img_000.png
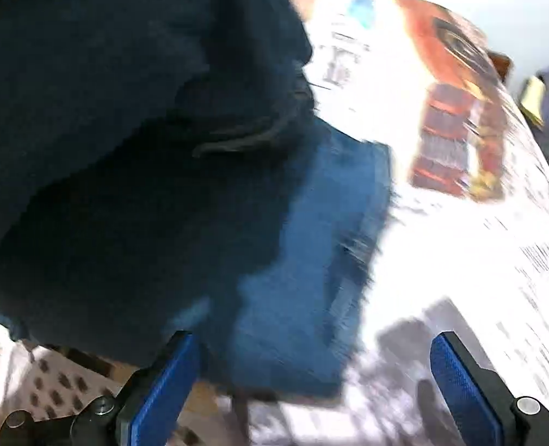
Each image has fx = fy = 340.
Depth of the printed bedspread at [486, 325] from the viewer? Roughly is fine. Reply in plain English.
Its depth is about 16 cm.
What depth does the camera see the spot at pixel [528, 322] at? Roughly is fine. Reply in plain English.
Estimated at 15 cm.
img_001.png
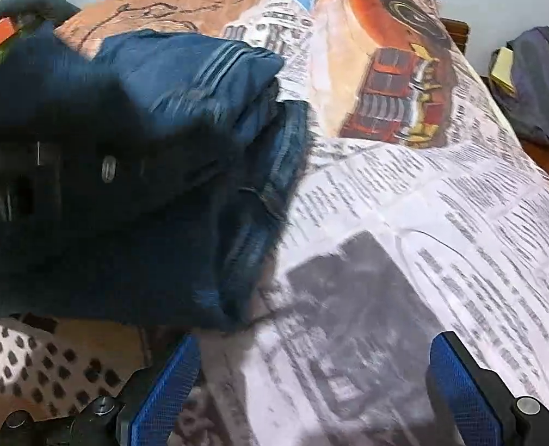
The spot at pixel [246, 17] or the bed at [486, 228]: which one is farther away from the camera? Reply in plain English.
The spot at pixel [246, 17] sits farther back.
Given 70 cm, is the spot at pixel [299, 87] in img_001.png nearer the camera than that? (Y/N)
Y
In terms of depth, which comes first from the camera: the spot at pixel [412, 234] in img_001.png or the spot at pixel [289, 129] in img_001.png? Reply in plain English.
The spot at pixel [412, 234] in img_001.png, I think.
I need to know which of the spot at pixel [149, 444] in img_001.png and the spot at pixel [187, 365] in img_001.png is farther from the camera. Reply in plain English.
It would be the spot at pixel [187, 365] in img_001.png.
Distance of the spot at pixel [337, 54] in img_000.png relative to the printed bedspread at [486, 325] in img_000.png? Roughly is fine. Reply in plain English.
Roughly 33 cm in a straight line.
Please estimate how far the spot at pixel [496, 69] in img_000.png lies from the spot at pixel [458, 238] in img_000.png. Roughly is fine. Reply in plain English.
About 59 cm.
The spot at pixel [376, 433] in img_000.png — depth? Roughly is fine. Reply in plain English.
Looks like 13 cm.
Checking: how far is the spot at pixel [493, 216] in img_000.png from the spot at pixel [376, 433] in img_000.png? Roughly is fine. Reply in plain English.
roughly 19 cm
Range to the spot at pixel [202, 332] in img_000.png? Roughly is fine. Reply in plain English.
About 14 cm from the camera.
